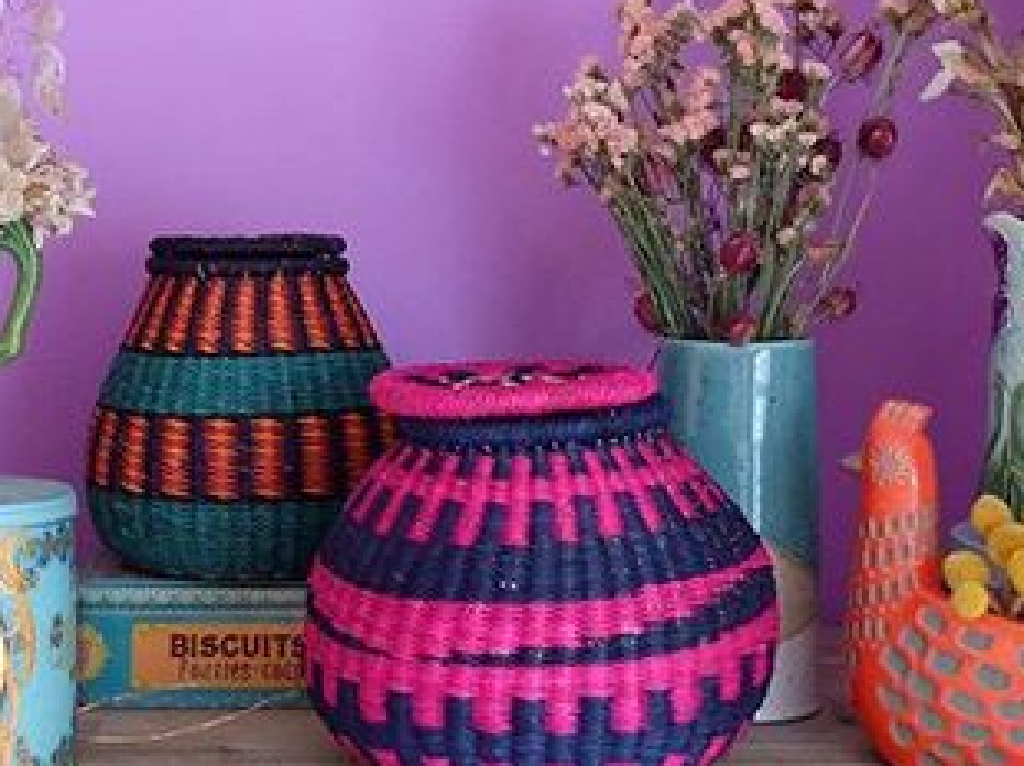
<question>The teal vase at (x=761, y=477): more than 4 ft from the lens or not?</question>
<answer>yes</answer>
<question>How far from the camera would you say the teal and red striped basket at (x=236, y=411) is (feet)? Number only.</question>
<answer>5.9</answer>
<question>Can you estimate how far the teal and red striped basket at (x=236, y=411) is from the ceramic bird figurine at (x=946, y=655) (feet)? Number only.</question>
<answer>1.2</answer>
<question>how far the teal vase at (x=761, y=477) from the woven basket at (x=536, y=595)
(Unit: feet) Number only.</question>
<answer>0.7</answer>
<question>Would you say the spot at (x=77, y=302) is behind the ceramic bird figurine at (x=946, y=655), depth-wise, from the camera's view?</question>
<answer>yes</answer>
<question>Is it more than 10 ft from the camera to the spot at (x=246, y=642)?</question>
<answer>no</answer>
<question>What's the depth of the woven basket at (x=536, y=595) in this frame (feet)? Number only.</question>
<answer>5.3</answer>
